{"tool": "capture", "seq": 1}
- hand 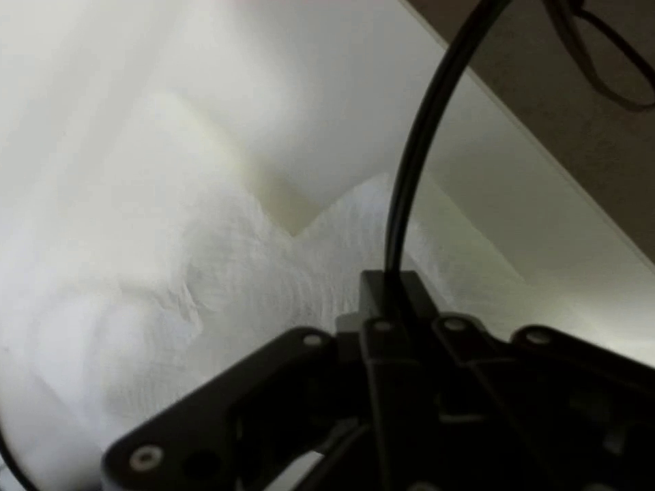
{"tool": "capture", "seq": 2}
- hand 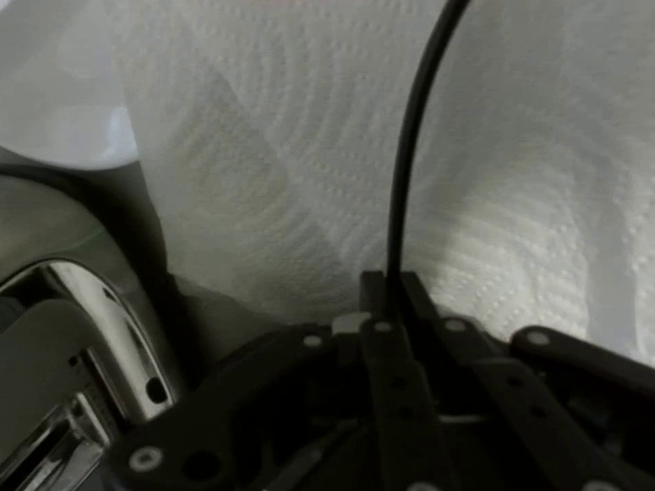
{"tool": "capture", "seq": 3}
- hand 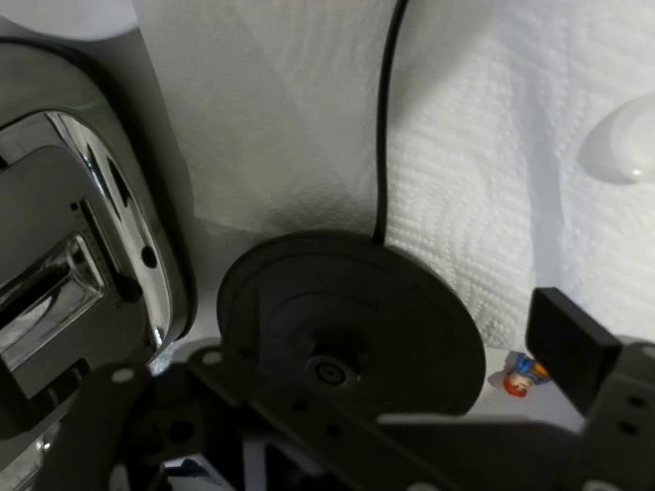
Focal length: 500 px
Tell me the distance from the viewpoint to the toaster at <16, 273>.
7.3 inches.
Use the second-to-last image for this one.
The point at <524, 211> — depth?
6.1 inches.
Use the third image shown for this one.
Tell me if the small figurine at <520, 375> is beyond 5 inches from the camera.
Yes.
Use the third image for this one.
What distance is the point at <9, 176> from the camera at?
7.0 inches.
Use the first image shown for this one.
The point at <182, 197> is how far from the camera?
12.6 inches.
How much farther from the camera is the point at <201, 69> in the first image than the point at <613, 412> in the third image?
7.8 inches.
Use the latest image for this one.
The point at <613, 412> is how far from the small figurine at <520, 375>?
6.7 inches.
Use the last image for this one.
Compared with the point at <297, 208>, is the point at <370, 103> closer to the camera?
Yes.
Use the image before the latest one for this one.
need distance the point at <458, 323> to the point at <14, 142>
7.1 inches.
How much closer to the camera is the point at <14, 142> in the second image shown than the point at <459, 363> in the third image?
2.1 inches.
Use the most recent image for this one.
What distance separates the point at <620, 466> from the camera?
3.0 inches.
